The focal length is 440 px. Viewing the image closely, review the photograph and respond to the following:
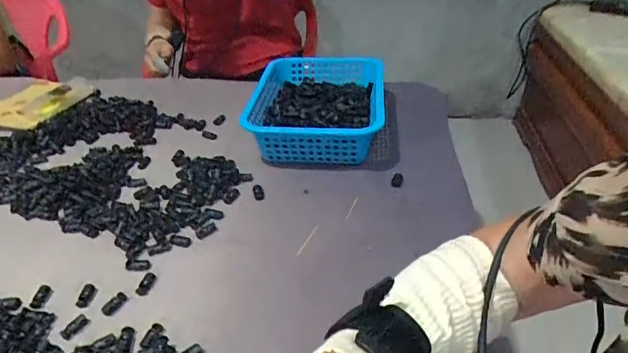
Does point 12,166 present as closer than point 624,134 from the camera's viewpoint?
Yes

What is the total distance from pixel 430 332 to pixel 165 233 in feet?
1.376

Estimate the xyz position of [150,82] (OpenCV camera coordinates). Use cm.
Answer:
(-38.2, -22.0, 103.0)

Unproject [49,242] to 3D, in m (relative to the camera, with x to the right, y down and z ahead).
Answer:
(-0.349, 0.087, 0.583)

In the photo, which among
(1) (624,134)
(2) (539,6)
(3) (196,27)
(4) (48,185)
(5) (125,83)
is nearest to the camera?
(4) (48,185)

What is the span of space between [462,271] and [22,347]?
0.428m

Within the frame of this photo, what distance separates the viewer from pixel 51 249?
570 millimetres

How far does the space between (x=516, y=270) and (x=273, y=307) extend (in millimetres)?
290

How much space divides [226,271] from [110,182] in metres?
0.273

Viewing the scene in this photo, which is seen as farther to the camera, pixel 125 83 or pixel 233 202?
pixel 125 83

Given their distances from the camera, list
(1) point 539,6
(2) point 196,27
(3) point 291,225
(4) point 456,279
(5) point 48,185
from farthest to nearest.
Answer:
(1) point 539,6, (2) point 196,27, (5) point 48,185, (3) point 291,225, (4) point 456,279

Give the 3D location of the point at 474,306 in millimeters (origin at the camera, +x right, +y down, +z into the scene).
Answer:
(101, 81, 276)

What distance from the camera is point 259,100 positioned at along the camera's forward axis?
2.523 ft

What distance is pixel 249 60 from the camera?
1.097 metres

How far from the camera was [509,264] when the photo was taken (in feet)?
0.916

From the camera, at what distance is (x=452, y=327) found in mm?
261

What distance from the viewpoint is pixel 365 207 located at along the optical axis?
26.68 inches

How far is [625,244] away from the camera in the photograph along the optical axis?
221 millimetres

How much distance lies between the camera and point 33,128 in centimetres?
80.4

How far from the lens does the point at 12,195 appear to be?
2.178ft

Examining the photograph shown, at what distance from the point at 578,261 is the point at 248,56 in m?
0.988

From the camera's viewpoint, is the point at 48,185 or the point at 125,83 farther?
the point at 125,83

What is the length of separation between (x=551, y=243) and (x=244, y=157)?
20.38 inches
